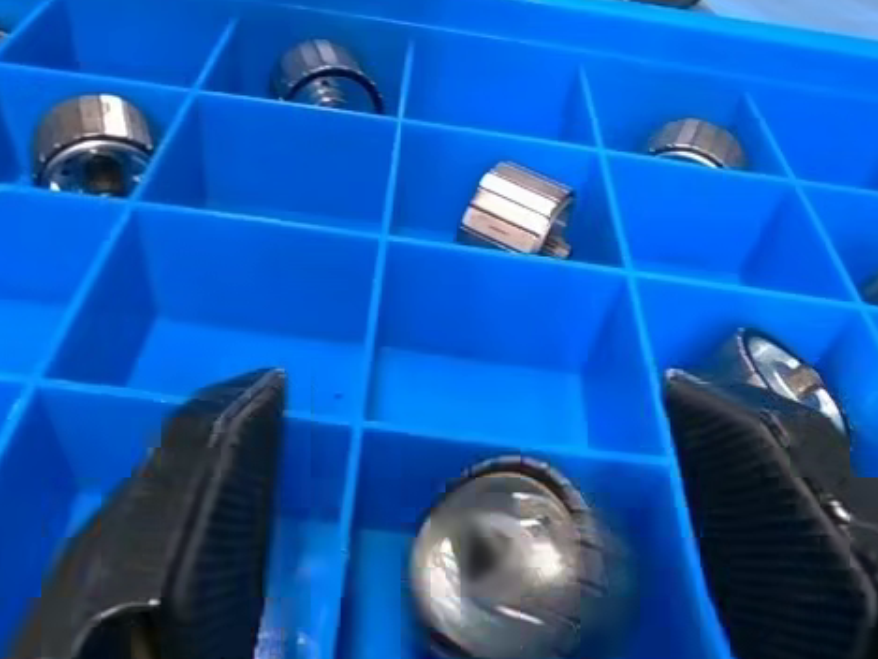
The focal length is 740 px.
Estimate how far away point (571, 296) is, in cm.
16.7
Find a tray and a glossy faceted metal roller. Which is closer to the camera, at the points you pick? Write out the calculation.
Tray: at (8, 332), depth ≈ 17.1 cm
Glossy faceted metal roller: at (519, 579), depth ≈ 10.9 cm
Compare the depths: 10.9 < 17.1
Answer: glossy faceted metal roller
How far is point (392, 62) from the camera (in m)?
0.22
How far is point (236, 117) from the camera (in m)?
0.19
